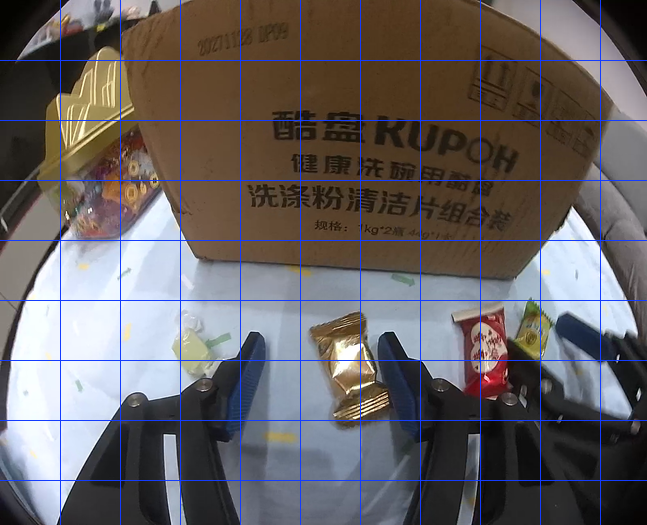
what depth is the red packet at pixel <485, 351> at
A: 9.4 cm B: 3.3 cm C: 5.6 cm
A

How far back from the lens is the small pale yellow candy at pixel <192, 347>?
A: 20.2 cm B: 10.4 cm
B

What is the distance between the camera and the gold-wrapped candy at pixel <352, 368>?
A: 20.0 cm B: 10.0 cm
B

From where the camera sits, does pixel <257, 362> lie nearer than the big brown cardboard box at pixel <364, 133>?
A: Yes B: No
B

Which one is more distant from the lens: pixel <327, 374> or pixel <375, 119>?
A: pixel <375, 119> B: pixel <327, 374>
B

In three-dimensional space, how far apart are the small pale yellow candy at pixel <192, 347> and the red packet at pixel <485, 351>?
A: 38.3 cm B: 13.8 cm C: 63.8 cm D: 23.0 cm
B

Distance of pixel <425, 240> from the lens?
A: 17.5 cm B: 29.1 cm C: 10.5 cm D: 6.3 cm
C

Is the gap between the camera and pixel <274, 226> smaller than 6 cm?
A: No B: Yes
A

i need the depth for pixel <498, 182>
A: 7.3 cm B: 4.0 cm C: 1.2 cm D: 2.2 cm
A

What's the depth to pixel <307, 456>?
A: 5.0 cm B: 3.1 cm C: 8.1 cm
C

